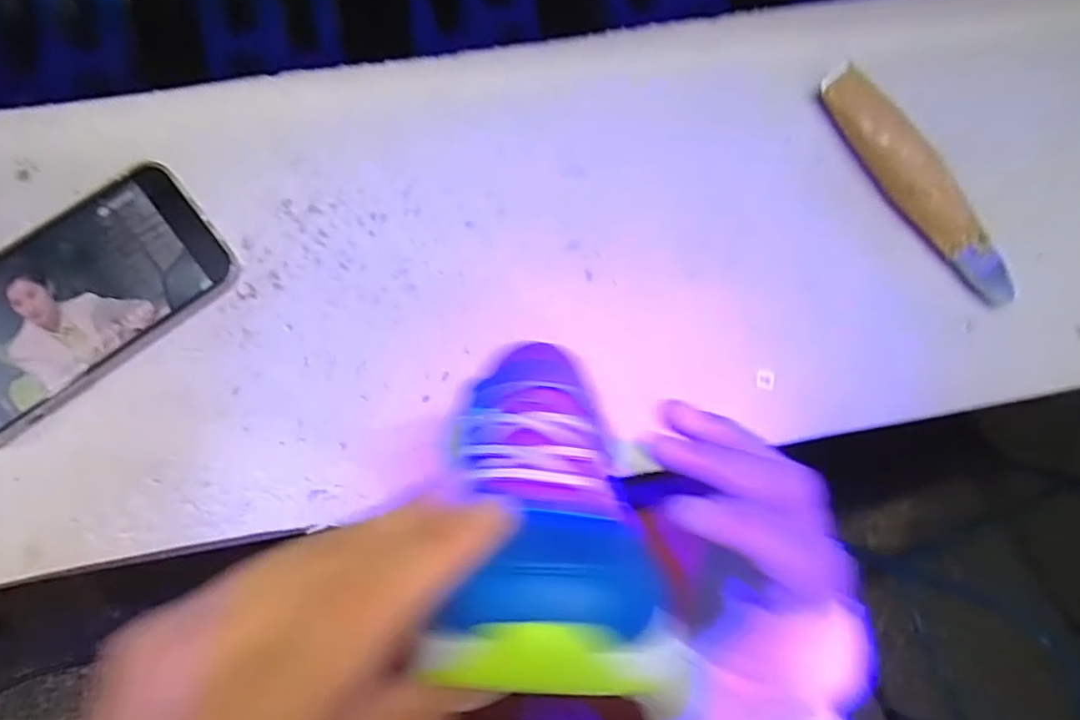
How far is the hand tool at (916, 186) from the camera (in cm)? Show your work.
Edge pixels: (831, 73), (1009, 301)
Actual size parallel to the image plane ≈ 17.2 cm
Size in the image = √((1009 − 831)² + (301 − 73)²) = 289 px
Focal length ≈ 640 px
Depth = focal length × actual size / size in the image = 640 × 17.2 / 289 = 38.1 cm
